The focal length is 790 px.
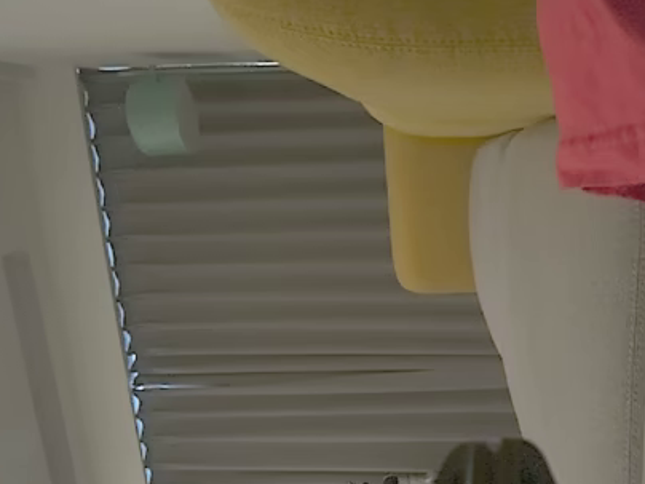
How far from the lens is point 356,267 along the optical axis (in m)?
4.059

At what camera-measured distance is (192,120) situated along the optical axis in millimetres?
3819

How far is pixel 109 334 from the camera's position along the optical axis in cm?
413.5

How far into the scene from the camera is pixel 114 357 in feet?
13.589

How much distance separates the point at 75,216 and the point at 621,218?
3.717 metres

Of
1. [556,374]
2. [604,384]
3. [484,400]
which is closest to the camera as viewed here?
[604,384]

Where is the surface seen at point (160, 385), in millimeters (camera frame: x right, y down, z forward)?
(-825, 746, 4228)

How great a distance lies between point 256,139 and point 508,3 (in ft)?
11.652

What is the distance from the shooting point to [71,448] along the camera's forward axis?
4091 millimetres

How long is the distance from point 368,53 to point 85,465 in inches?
157.94

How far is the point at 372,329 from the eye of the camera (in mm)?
4065

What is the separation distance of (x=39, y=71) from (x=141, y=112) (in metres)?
0.591

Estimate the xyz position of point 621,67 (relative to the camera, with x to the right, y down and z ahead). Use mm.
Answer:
(81, -48, 217)

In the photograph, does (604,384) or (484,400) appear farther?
(484,400)

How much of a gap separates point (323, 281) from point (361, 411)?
0.699m

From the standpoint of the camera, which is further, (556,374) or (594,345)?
(556,374)

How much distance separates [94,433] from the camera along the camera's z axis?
418.9 cm

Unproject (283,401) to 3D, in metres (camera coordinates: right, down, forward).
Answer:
(-0.210, 0.829, 4.160)

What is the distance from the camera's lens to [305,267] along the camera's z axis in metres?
4.093

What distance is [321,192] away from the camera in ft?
13.293

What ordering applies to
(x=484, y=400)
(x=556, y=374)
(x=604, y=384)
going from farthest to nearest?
(x=484, y=400) > (x=556, y=374) > (x=604, y=384)

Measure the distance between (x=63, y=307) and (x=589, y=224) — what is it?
3.743m
